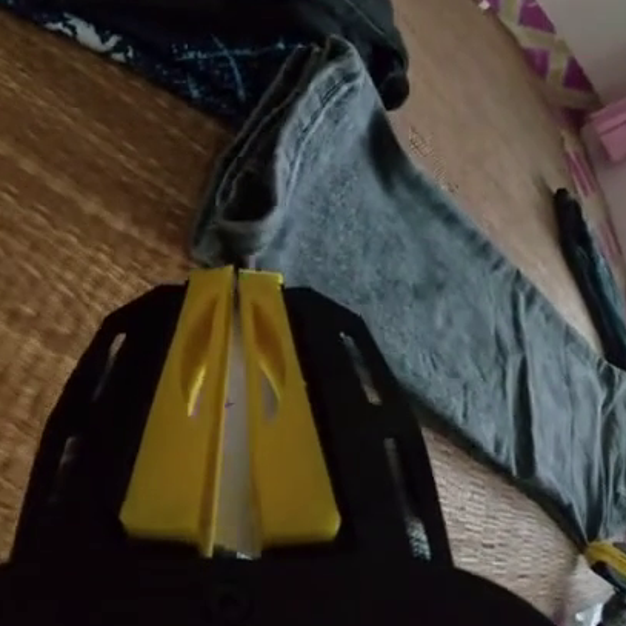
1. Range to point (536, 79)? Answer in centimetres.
In this image, the depth of point (536, 79) is roughly 158.6 centimetres.
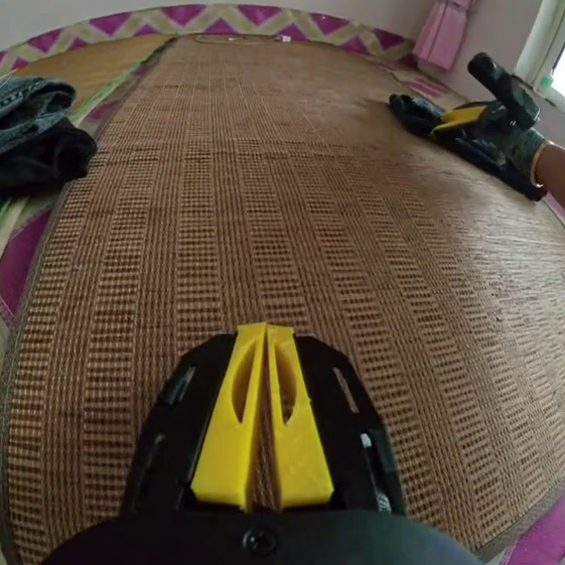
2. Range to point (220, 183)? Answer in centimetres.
In this image, the depth of point (220, 183) is roughly 21.2 centimetres.
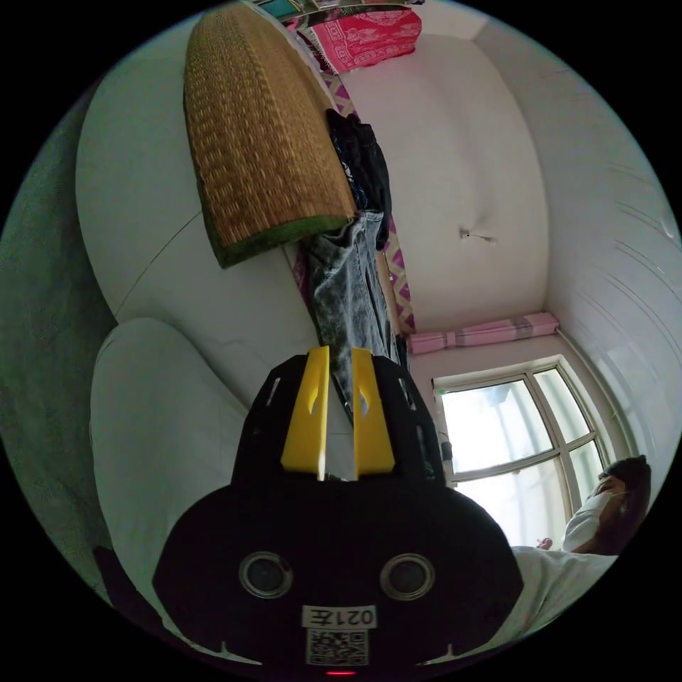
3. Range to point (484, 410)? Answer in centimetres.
In this image, the depth of point (484, 410) is roughly 179.5 centimetres.
